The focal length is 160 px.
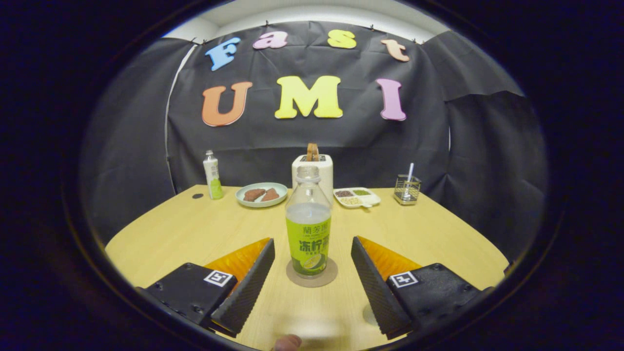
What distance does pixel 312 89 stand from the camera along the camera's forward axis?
0.670 m

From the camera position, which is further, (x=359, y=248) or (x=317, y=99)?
(x=317, y=99)

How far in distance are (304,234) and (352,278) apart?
0.147 metres

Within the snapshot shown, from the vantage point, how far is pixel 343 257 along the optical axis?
0.273 meters

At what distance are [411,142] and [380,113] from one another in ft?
0.860

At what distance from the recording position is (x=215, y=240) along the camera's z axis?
0.290m

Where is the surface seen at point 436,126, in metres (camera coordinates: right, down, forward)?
(0.748, -0.377, 0.709)

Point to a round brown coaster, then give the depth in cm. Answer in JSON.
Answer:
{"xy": [313, 282], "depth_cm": 20.8}

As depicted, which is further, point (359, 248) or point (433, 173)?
point (433, 173)

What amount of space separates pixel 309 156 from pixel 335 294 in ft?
1.452

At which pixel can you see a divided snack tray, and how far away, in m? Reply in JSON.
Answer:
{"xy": [356, 196], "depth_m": 0.544}

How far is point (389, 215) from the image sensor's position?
16.93 inches

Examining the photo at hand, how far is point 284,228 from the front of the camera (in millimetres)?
381

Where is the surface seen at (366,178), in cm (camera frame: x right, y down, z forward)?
(26.0, -0.2, 79.3)

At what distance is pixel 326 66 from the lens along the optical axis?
0.623 m

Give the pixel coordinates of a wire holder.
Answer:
[407,188]

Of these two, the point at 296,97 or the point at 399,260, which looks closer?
the point at 399,260

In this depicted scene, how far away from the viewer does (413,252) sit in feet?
0.834

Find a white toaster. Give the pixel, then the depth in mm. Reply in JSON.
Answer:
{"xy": [326, 171], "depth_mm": 444}

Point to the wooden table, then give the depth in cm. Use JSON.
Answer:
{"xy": [195, 234], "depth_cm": 29.3}

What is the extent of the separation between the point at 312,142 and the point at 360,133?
0.246 meters

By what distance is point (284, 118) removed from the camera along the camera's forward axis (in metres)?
0.702

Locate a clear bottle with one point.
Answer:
(308,224)
